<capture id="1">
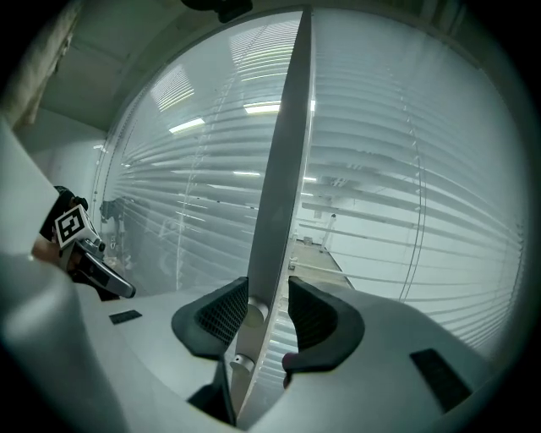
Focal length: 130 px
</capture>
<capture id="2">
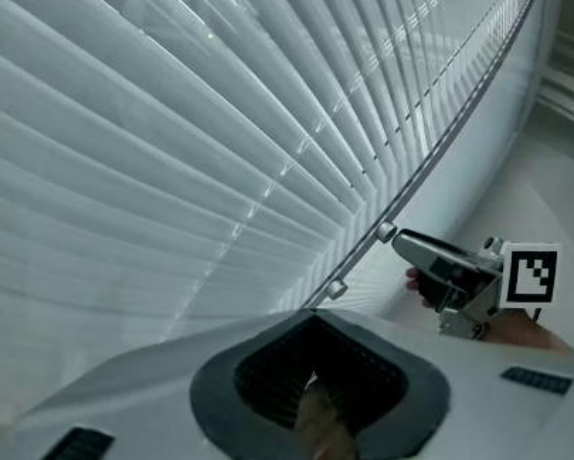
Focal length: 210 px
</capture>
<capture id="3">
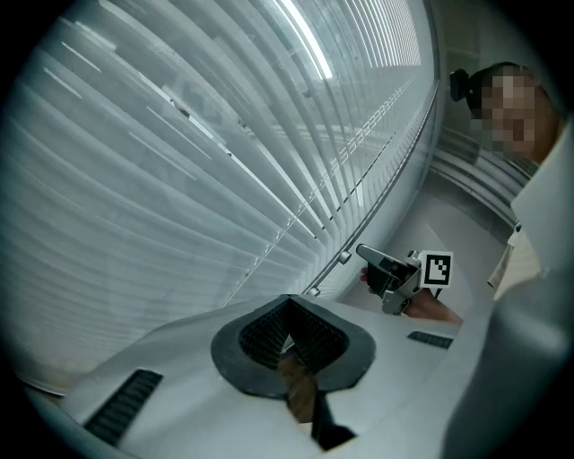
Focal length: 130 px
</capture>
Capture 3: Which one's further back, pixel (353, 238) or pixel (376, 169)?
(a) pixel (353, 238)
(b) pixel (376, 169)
a
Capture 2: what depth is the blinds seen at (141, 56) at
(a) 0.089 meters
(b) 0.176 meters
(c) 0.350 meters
a
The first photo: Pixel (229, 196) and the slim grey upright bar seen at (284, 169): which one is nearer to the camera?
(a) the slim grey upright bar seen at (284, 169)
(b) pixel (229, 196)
a
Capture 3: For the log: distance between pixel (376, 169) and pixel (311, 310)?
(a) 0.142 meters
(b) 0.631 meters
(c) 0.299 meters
c
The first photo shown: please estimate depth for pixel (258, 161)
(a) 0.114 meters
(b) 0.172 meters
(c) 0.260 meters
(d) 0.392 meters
b
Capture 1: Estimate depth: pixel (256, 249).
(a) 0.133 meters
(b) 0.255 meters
a
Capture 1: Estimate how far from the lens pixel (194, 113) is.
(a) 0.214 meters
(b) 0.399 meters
a
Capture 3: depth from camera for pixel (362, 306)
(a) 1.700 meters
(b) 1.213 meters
b
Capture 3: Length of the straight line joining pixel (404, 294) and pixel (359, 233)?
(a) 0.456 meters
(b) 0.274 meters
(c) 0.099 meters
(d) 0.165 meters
d
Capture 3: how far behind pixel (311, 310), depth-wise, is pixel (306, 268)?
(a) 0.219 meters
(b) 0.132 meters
a
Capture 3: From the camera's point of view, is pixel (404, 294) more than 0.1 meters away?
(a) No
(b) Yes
b
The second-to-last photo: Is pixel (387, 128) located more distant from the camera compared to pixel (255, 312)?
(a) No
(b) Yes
a
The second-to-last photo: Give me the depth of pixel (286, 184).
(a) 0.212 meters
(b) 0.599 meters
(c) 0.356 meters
a
